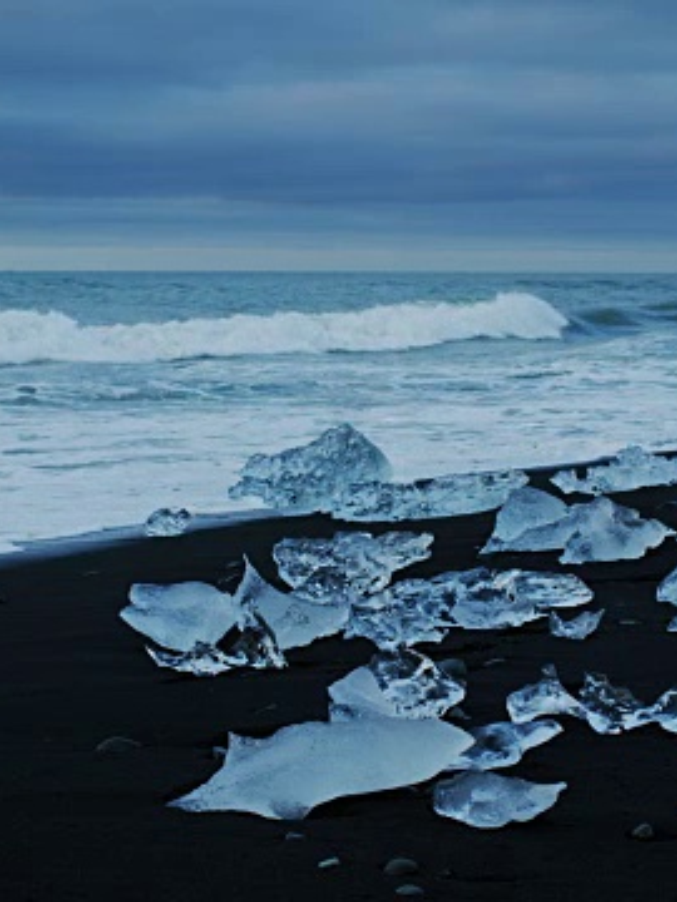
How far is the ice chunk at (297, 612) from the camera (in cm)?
439.5
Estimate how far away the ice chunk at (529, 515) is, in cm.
601.6
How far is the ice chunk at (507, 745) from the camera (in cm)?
313.3
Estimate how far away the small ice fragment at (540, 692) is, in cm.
343.2
